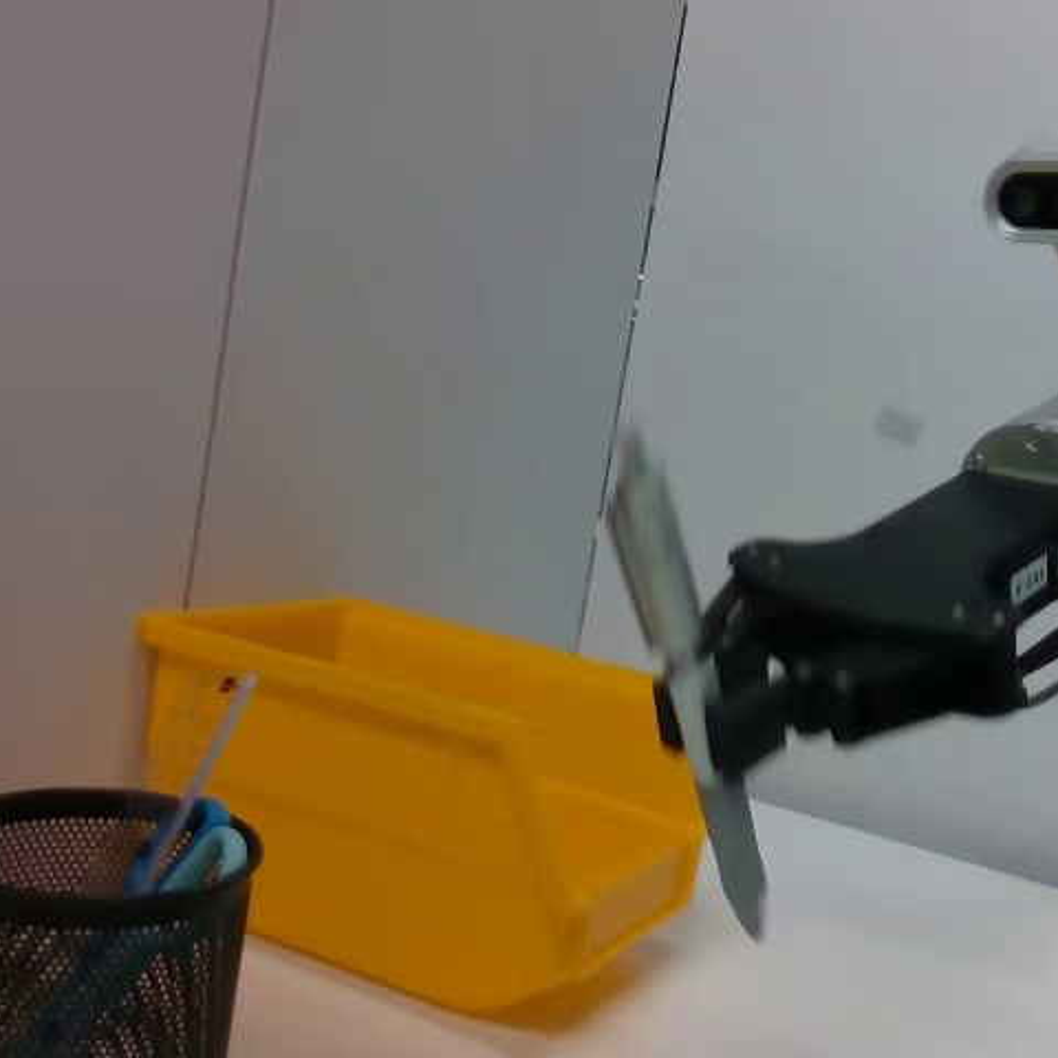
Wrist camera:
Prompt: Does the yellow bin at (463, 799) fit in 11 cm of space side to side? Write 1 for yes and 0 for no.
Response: 0

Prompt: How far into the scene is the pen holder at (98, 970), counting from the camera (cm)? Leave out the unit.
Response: 31.9

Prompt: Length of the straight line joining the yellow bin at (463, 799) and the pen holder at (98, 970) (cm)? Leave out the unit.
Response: 18.8

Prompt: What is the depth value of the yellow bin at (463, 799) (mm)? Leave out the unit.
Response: 498

